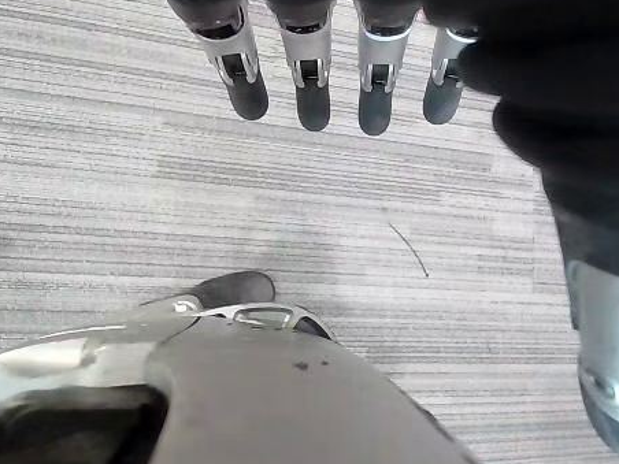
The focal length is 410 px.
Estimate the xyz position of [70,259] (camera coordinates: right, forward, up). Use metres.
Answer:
(-0.275, 0.523, -0.031)

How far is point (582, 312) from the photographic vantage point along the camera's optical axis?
0.08 meters

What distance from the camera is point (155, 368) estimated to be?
0.14m

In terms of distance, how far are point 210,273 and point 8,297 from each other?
0.713ft

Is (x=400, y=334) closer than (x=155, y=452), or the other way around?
(x=155, y=452)

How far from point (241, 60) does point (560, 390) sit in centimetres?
66.0

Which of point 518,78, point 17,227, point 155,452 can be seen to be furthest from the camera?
point 17,227

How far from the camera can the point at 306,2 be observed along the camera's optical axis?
105mm

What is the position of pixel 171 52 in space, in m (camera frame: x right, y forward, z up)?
(-0.167, 0.533, 0.221)

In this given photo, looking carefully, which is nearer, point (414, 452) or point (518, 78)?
point (518, 78)

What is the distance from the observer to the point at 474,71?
0.236 feet

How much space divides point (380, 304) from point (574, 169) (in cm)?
51.0

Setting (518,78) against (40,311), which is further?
(40,311)

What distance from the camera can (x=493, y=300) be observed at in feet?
1.90

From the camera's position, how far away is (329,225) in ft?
1.81

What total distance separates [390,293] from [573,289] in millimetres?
486

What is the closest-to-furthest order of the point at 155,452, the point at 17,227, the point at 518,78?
the point at 518,78 < the point at 155,452 < the point at 17,227

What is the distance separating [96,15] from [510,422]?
758mm

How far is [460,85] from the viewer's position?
0.500 ft

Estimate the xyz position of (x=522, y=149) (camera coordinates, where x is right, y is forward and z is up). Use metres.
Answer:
(0.039, 0.071, 0.015)

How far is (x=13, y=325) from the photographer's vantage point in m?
0.52

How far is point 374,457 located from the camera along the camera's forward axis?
93 millimetres

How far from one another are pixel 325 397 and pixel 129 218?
0.47 meters
